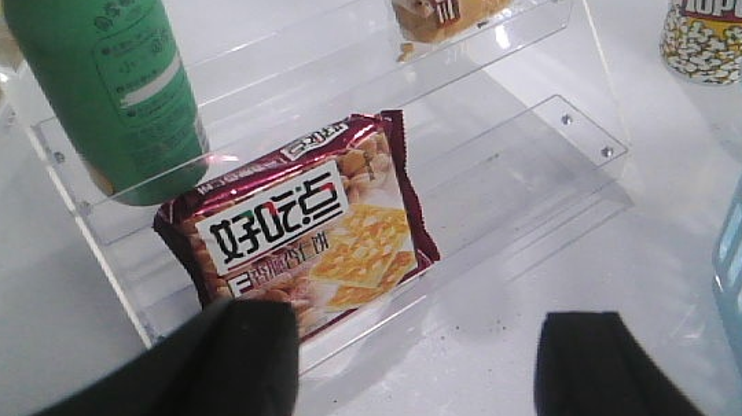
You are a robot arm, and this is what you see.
Q1. Is less or more of the tall green bottle at <85, 14> found on the photo's right half than on its left half?
A1. less

Q2. In the camera's view, which way would the maroon snack packet at <313, 227> need to slide to line up with the tall green bottle at <85, 14>: left or right?
A2. left

